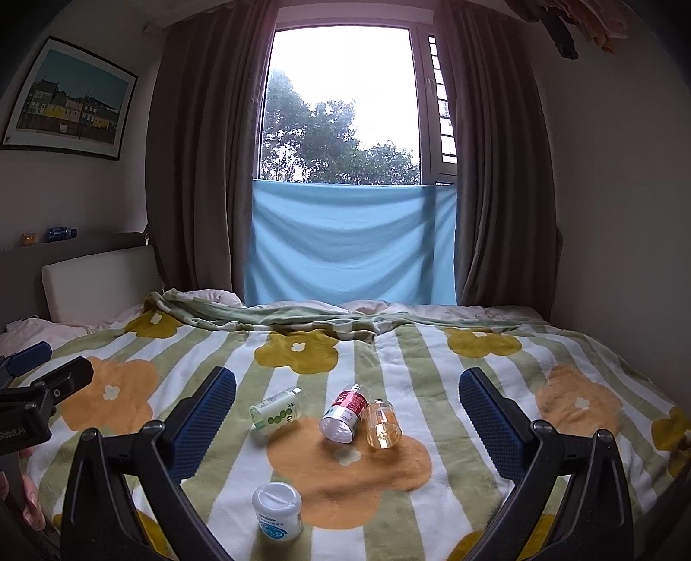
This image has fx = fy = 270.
[request] How far into the scene is the spot at (162, 280), counting from the camera? No need to be exact. Tell me briefly.
[reply] Its depth is about 1114 mm.
[request] How far into the scene is the spot at (337, 110), counting from the camera? No need to be exact. Tell me briefly.
[reply] Its depth is about 1173 mm.
[request] How far into the scene is the spot at (399, 458), counting from the camera? No need to be exact. Tell me briefly.
[reply] Its depth is about 383 mm.
[request] How far into the scene is the spot at (505, 265), counting from the camera? No need to be exact. Tell me briefly.
[reply] Its depth is about 1123 mm.
[request] How far into the scene is the spot at (429, 266), counting from the camera? No need to be exact. Tell me briefly.
[reply] Its depth is about 1338 mm.
[request] How far into the scene is the spot at (449, 176), counting from the camera? No need to be exact. Tell me briefly.
[reply] Its depth is about 1232 mm.
[request] is the spot at (432, 463) closer than 900 mm to the camera
Return a boolean.
[reply] true
[request] Give me the direct distance from the spot at (432, 463) to the spot at (449, 176). No need to be exact. Tell me briefly.
[reply] 1321 mm
